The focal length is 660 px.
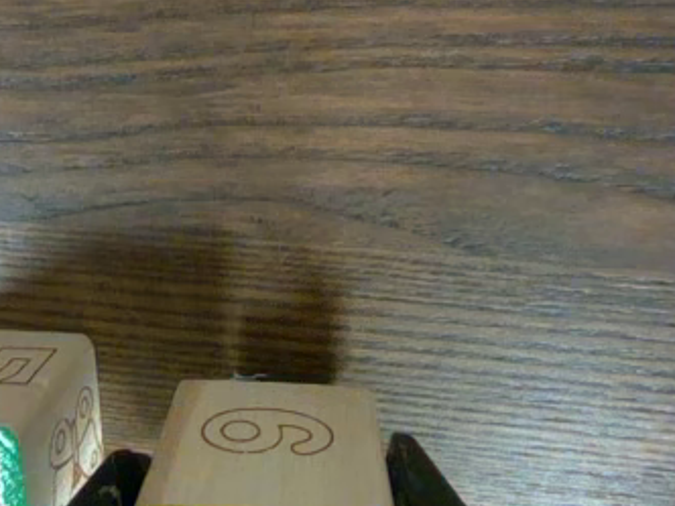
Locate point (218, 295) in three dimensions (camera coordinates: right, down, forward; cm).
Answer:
(-2.0, 0.7, 11.1)

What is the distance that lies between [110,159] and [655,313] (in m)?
0.091

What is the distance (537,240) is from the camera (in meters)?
0.108

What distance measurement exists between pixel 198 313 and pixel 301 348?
0.019 m

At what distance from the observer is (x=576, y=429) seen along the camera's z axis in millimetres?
118

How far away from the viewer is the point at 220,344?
4.45 inches

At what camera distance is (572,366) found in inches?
4.51

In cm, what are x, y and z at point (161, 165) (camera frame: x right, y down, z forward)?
(-2.9, -1.4, 10.4)

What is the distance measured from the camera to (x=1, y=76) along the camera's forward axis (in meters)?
0.100

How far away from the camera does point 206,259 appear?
0.357 ft

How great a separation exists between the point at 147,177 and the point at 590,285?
0.073 m

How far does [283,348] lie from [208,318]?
1.4cm

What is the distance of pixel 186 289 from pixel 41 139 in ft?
0.113

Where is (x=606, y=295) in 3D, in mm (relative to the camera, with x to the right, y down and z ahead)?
(42, 7, 111)

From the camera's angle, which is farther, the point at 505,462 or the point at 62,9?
the point at 505,462

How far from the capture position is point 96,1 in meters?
0.097

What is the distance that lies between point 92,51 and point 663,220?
0.092m

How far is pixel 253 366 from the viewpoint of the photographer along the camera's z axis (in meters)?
0.114

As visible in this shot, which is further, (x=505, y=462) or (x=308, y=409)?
(x=505, y=462)

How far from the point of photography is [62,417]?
9.8 cm
